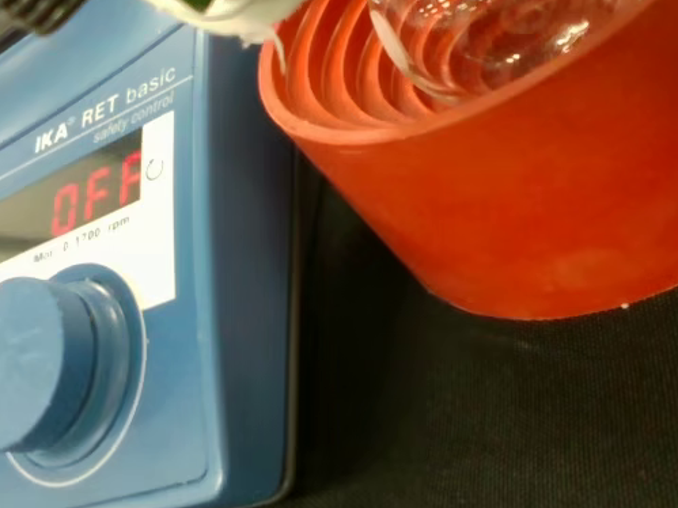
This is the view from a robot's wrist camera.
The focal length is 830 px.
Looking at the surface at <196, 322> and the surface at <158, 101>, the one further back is the surface at <158, 101>.
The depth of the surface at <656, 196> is 0.12 m.
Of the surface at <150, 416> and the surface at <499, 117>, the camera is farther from the surface at <150, 416>.
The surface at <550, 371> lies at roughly 0.14 m from the camera.
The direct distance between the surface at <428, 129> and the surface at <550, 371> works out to 0.05 m.
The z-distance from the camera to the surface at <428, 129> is 0.12 m.
